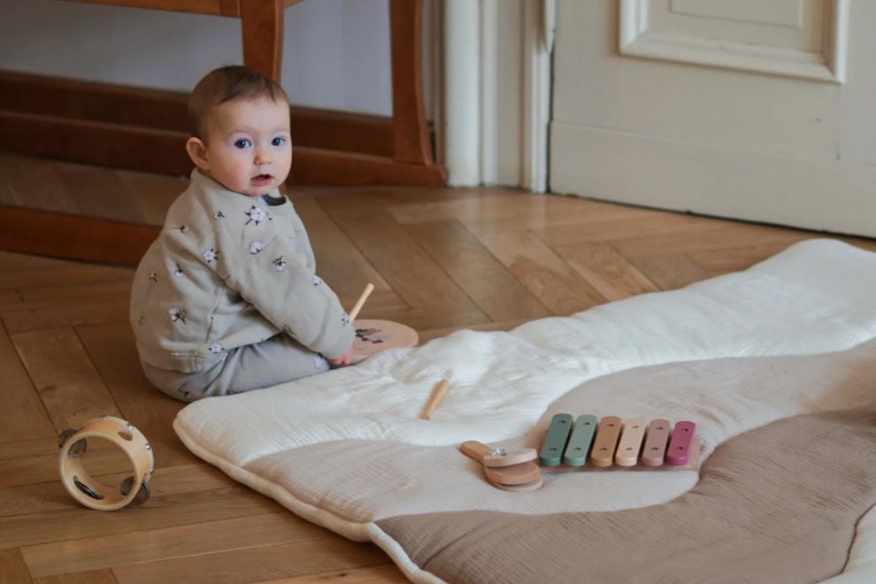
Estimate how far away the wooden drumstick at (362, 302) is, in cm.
367.4
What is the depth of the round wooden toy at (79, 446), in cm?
322.6
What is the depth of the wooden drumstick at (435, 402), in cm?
344.2
